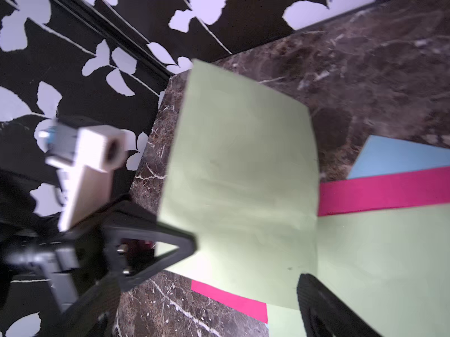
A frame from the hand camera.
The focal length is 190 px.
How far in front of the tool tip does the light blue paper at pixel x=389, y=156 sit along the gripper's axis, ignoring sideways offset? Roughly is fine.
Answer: Roughly 0.12 m
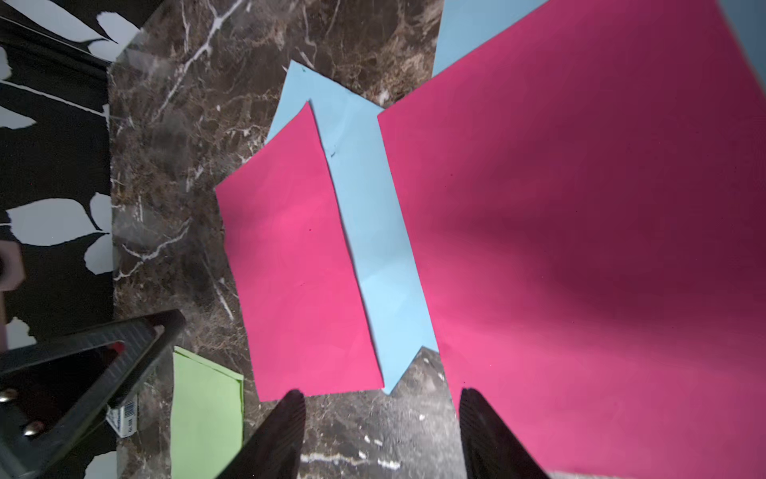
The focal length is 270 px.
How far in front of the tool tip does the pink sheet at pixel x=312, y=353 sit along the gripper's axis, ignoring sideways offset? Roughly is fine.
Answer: Roughly 0.10 m
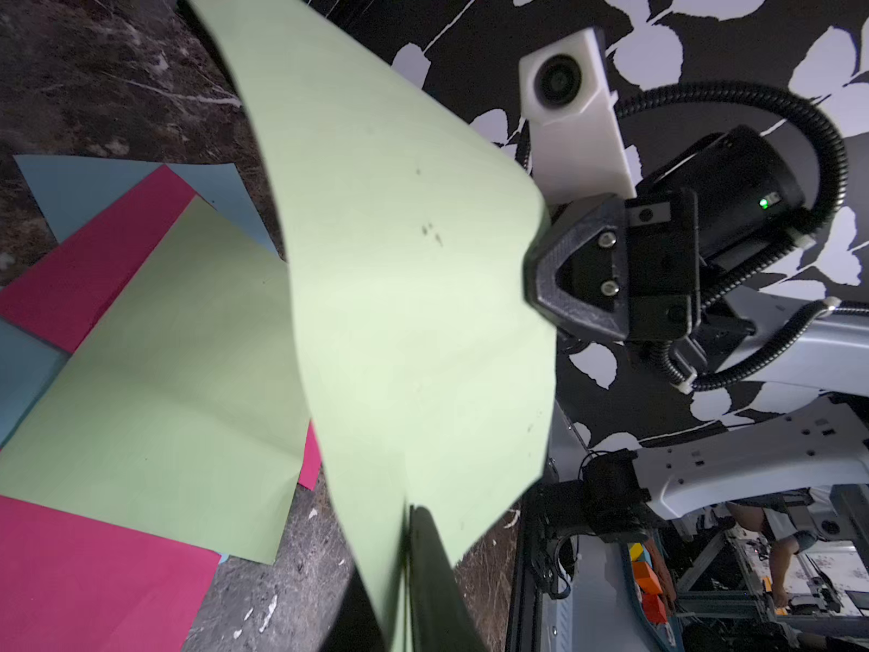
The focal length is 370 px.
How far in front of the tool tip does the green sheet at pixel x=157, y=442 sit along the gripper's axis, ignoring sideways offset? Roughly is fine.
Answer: Roughly 0.09 m
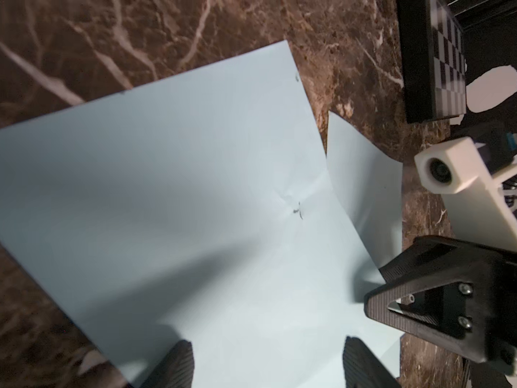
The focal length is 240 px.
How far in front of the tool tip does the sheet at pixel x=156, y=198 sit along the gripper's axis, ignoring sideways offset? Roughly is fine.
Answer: Roughly 0.02 m
